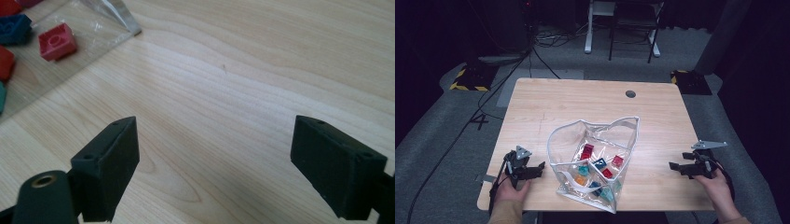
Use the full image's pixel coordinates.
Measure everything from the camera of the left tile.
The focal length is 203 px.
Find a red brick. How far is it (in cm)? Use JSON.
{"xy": [57, 42], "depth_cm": 20.0}
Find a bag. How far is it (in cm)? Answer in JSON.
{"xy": [92, 38], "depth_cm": 21.4}
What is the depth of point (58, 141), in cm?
17.1
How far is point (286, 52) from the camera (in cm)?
17.1
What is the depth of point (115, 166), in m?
0.072
